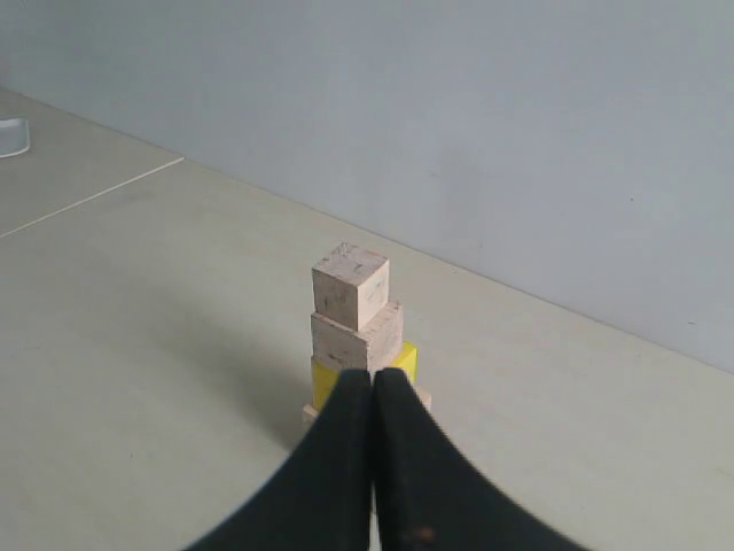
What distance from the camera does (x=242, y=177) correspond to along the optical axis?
99.2 cm

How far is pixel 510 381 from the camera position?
612 millimetres

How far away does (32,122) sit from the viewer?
120.8 cm

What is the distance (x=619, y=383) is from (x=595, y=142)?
0.844 feet

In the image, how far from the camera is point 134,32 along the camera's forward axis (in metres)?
0.988

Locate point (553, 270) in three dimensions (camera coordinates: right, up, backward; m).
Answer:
(0.229, -0.020, -0.695)

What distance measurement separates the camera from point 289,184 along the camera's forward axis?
92.4 centimetres

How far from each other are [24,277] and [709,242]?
0.824 meters

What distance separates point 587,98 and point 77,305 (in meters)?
0.642

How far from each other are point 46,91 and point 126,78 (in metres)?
0.353

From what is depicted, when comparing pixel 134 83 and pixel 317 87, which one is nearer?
pixel 317 87

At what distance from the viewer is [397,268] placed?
78.0 cm

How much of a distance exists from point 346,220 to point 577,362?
40.0 cm

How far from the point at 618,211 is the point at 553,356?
0.573 ft

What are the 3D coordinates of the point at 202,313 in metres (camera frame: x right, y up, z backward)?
(-0.202, -0.075, -0.701)

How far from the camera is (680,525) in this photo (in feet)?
1.573

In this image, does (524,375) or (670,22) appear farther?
(524,375)

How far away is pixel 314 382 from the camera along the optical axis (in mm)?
459

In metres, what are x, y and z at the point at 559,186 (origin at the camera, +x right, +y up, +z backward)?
(0.217, 0.076, -0.640)

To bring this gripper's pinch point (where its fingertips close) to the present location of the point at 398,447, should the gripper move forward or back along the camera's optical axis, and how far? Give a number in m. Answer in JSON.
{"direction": "back", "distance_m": 0.036}

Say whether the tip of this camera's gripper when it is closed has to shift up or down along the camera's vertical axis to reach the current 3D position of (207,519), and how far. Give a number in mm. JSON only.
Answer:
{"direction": "down", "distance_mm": 191}

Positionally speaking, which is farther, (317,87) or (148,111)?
(148,111)

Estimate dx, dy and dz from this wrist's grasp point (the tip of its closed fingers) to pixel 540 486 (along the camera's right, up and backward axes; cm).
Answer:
(15.4, -17.4, -38.9)

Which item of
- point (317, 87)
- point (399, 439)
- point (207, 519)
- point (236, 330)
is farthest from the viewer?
point (317, 87)

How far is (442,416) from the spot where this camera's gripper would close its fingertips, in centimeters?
47.6

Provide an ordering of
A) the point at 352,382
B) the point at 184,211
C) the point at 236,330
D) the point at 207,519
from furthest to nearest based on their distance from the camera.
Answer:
the point at 184,211 > the point at 236,330 > the point at 207,519 > the point at 352,382

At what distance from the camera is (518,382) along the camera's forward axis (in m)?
0.610
